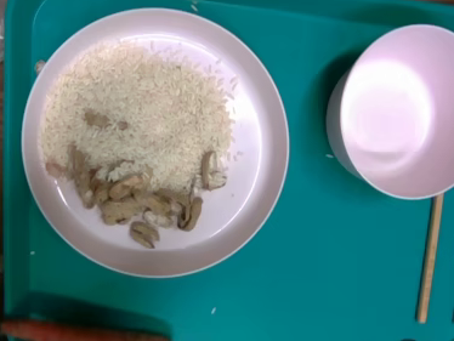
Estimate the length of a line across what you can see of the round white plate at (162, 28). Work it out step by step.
Physical size ≈ 18.5 cm
Opposite edges: (22, 142), (288, 142)
Apparent size = 288 - 22 = 266 px
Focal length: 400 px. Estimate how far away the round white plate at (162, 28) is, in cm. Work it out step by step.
Depth = focal length * physical size / apparent size = 400 * 18.5 / 266 = 27.8 cm
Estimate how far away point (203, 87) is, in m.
0.285
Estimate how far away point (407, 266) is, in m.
0.341
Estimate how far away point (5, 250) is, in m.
0.274
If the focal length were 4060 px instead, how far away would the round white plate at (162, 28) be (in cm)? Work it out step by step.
Depth = focal length * physical size / apparent size = 4060 * 18.5 / 266 = 282.4 cm
